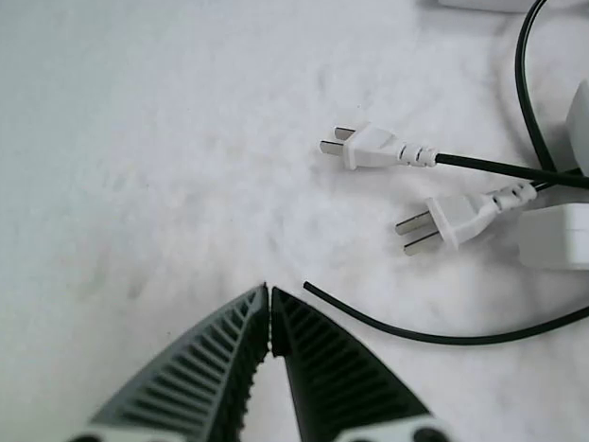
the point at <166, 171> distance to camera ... 7.7 in
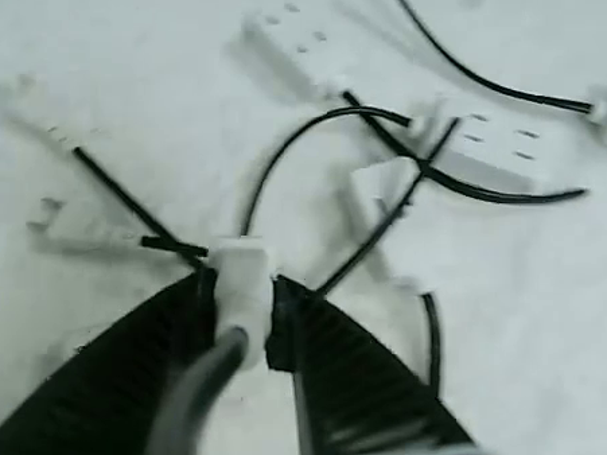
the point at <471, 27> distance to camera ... 12.4 in
